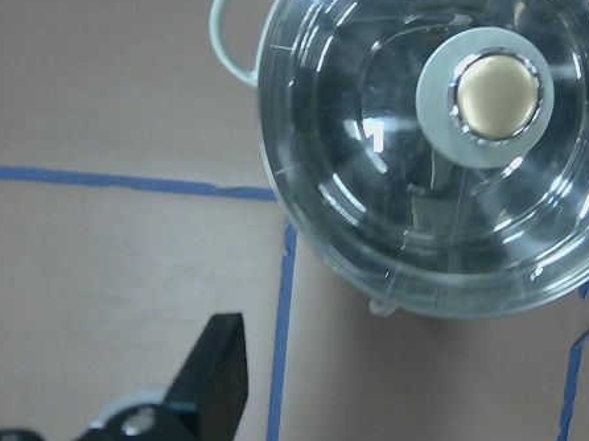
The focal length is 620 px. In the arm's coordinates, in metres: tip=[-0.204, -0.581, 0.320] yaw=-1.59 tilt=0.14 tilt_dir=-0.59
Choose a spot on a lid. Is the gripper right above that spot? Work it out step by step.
Lid: pixel (472, 62)
Spot straight below the gripper: (379, 192)
Error right in the picture: about 0.036 m
Error up in the picture: about 0.081 m
Picture right, in the arm's axes = (cos(yaw), sin(yaw)) = (cos(-1.59), sin(-1.59)) = (-0.019, -1.000)
Picture up, in the arm's axes = (-sin(yaw), cos(yaw)) = (1.000, -0.019)
Move = error right * picture right + error up * picture up = 0.036 * (-0.019, -1.000) + 0.081 * (1.000, -0.019) = (0.080, -0.038) m
Goal = tip + move = (-0.204, -0.581) + (0.080, -0.038) = (-0.124, -0.619) m
Distance to move = sqrt(0.080^2 + (-0.038)^2) = 0.089 m
Lined up (within 0.02 m)? 0.089 >= 0.02, so no
